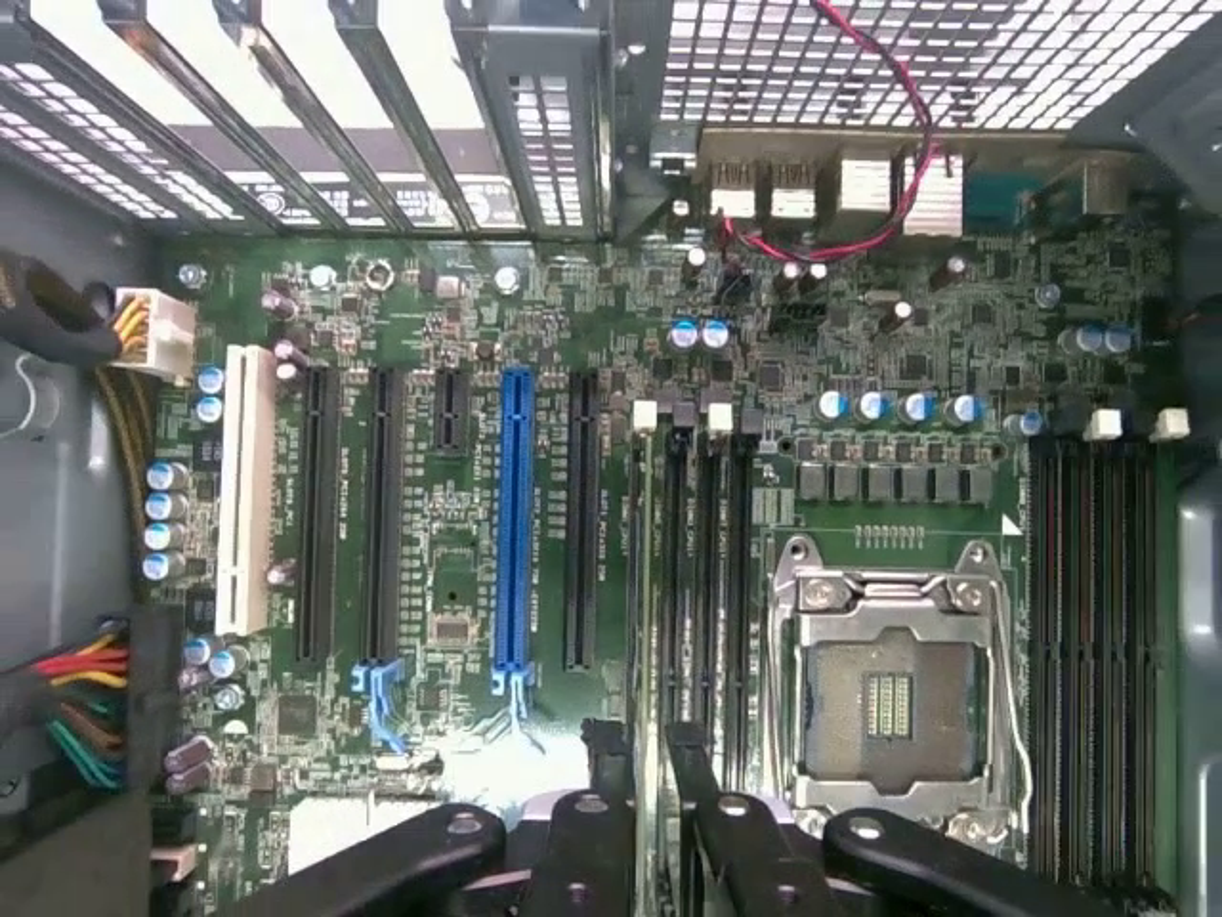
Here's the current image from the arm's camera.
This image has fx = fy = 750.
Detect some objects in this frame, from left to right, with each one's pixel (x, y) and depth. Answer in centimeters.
multicolored wire bundle: [88, 684]; 20.0 cm
multicolored wire bundle: [130, 319]; 20.8 cm
white power connector: [168, 329]; 21.6 cm
white expansion slot: [249, 411]; 22.1 cm
black expansion slot: [319, 436]; 22.7 cm
black expansion slot: [384, 472]; 22.7 cm
black expansion slot: [451, 413]; 22.6 cm
blue expansion slot: [514, 518]; 22.7 cm
black expansion slot: [583, 446]; 23.2 cm
black memory slot: [638, 520]; 23.2 cm
black memory slot: [674, 480]; 23.2 cm
black memory slot: [705, 604]; 23.1 cm
black memory slot: [743, 447]; 22.2 cm
green computer motherboard: [886, 415]; 23.4 cm
black memory slot: [1043, 644]; 22.7 cm
black expansion slot: [1095, 648]; 23.1 cm
black memory slot: [1110, 839]; 22.7 cm
black memory slot: [1144, 554]; 23.1 cm

